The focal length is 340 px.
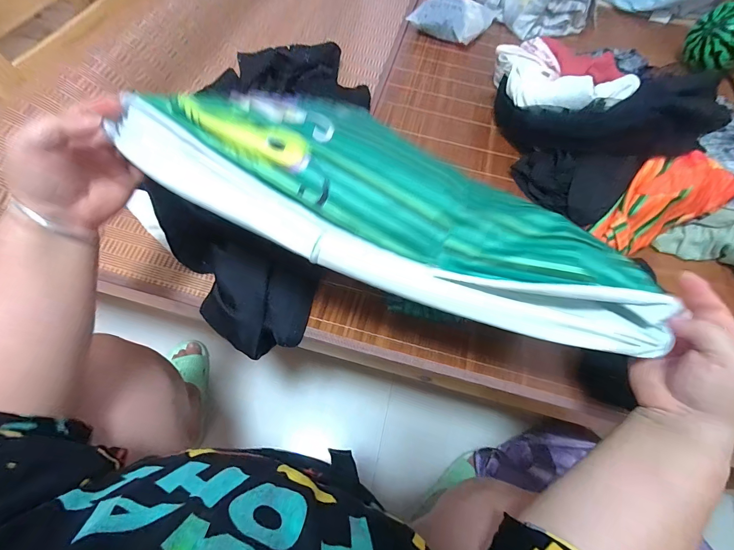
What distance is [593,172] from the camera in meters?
0.561

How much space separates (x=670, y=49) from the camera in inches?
39.57

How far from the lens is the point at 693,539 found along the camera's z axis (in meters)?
0.253

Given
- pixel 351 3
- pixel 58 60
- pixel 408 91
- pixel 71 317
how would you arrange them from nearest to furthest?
pixel 71 317
pixel 58 60
pixel 408 91
pixel 351 3

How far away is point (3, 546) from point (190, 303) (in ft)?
1.066

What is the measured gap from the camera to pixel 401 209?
311mm

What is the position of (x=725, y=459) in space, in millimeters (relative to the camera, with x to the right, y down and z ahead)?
(266, 137, 253)

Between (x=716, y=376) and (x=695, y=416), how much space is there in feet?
0.113

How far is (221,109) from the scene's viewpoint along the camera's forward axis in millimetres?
302

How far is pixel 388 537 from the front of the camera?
242mm

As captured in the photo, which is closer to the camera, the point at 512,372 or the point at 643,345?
the point at 643,345

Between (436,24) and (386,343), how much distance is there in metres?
0.835

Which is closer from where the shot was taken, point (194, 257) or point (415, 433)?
point (194, 257)

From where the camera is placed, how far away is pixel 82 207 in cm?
29.7

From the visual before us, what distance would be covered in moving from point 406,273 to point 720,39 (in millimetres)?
1155

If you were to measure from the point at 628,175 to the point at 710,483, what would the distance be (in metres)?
0.456

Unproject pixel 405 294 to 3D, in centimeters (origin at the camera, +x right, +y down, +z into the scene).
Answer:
(3.6, 1.9, 32.3)

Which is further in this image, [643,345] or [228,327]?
[228,327]

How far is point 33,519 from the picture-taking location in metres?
0.190

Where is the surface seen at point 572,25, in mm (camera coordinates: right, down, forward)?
(575, -697, 954)

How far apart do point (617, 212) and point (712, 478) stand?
39.7 centimetres

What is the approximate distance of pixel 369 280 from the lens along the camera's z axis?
12.63 inches

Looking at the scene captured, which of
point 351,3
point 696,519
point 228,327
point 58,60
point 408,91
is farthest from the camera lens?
point 351,3
